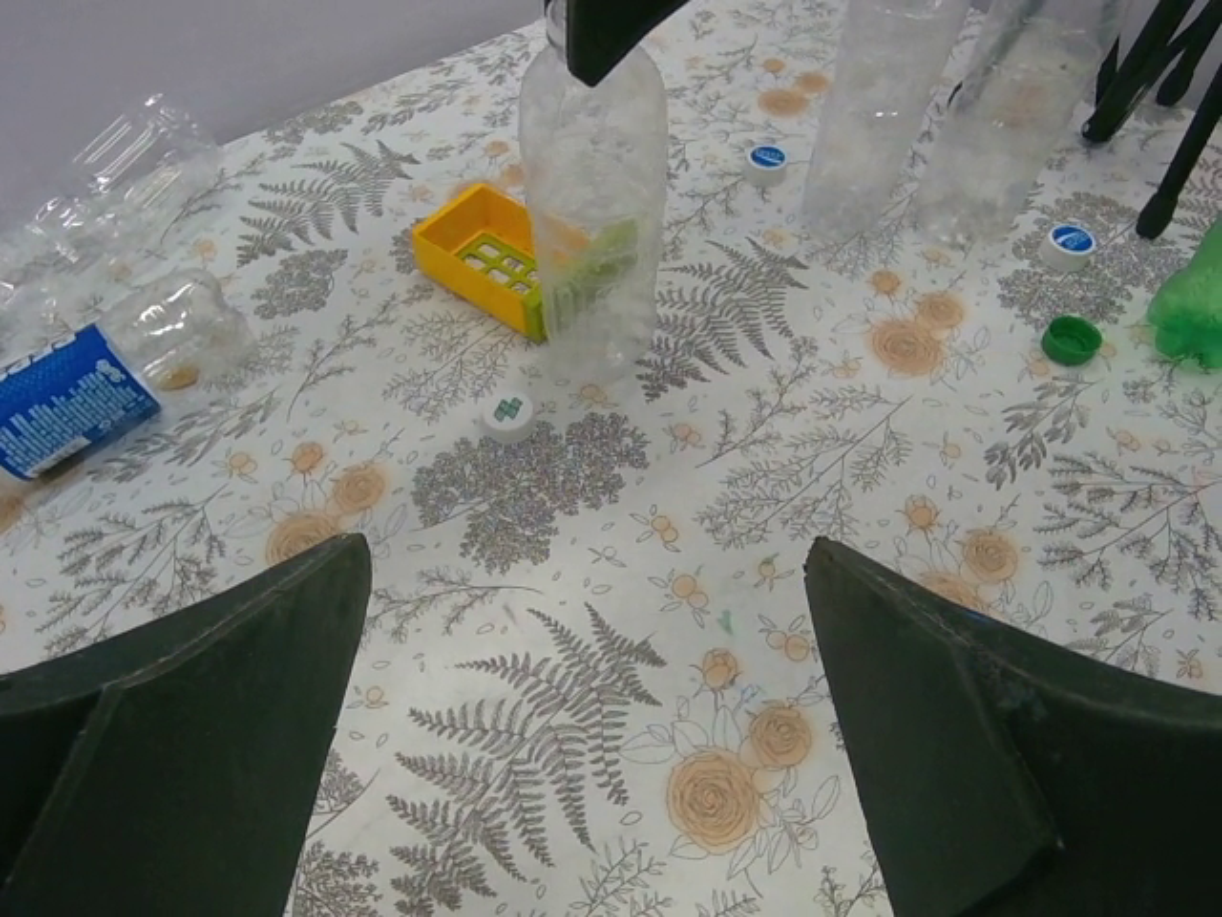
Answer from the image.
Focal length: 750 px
**Zoomed in at the bottom of this image and scrolling up, which of the bottle at (898, 42) or the small green cap at (1072, 342) comes into view first?**
The small green cap.

**If you crop this photo a little at a time from the bottom edge, which of the small green cap at (1072, 342) or the bottle at (898, 42) gets cut off first?**
The small green cap.

**In a left-to-right mirrored copy of this picture, which half holds the small green cap at (1072, 342): left or right?**
Left.

**Which way should the camera turn, right or left, for the white cap at (1066, 249) to still be visible after whatever is at the centre of the current view has left the frame?**
Right.

